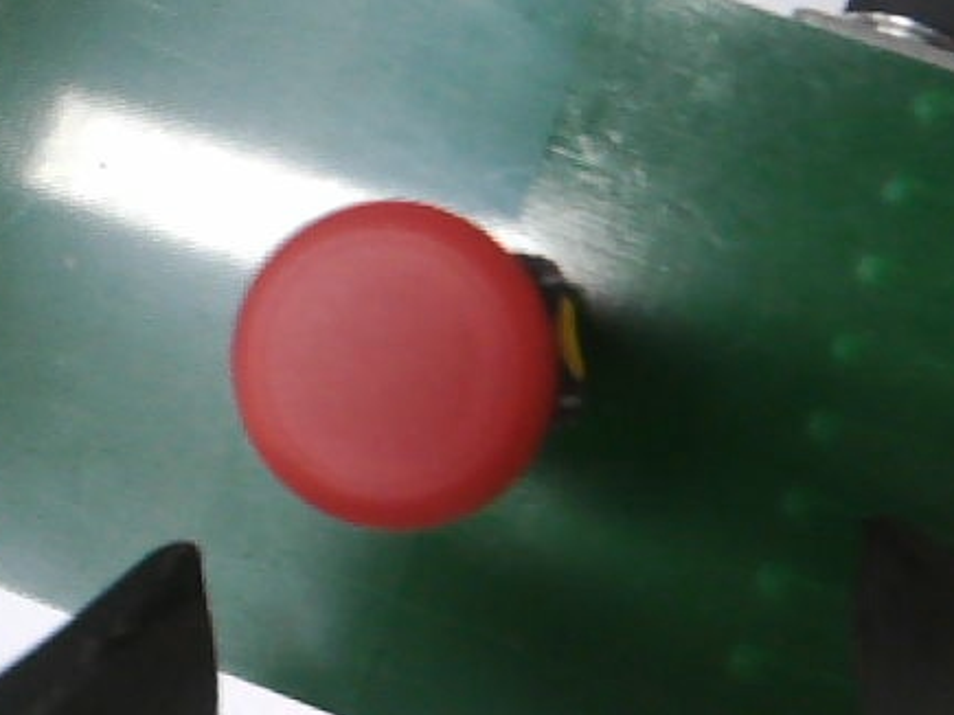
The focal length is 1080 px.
> I'm curious how wide the red button @ (393, 352) is. Answer in millimetres. Tell me briefly.
I'd say 34 mm.
> Tell me how far into the scene the red button @ (393, 352) sits, measured from the camera. Answer in millimetres. Tell me briefly.
Its depth is about 112 mm.
